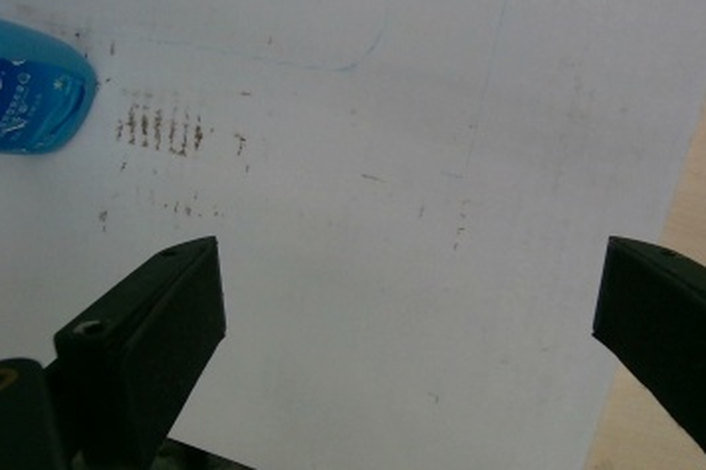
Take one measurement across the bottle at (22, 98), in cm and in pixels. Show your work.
Actual size ≈ 8.4 cm
Edge pixels: (22, 26), (22, 153)
Size in pixels = 153 - 26 = 127 px
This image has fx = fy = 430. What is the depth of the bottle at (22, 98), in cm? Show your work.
Depth = focal length × actual size / size in pixels = 430 × 8.4 / 127 = 28.4 cm
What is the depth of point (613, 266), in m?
0.09
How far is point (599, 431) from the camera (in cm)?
27.8
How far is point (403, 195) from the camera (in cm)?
28.5
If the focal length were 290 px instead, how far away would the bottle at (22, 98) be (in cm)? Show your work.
Depth = focal length × actual size / size in pixels = 290 × 8.4 / 127 = 19.2 cm
